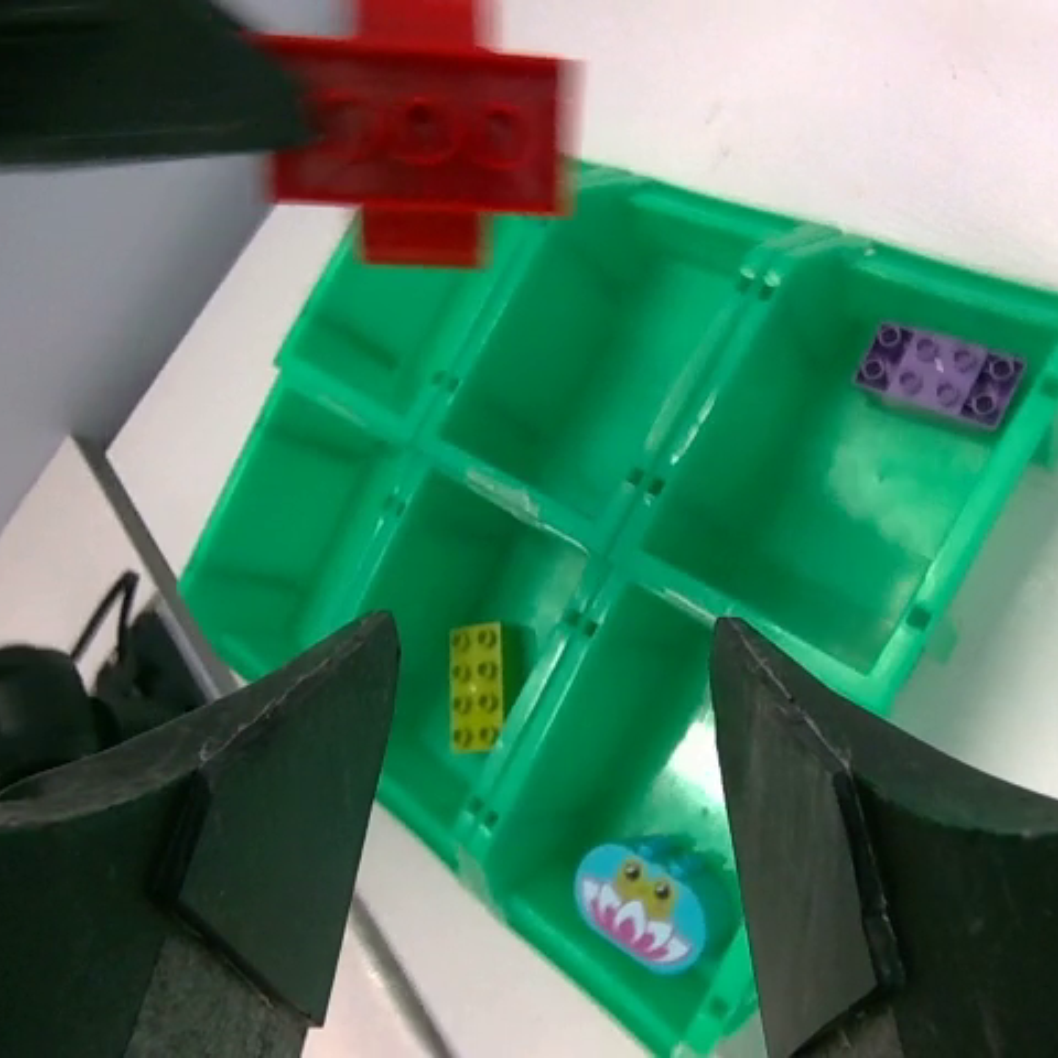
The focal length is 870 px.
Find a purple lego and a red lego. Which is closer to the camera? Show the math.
Purple lego: at (948, 375), depth ≈ 36.0 cm
Red lego: at (439, 126), depth ≈ 17.9 cm
Comparison: 17.9 < 36.0
Answer: red lego
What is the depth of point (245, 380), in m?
0.620
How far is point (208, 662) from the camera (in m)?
0.575
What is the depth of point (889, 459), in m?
0.381
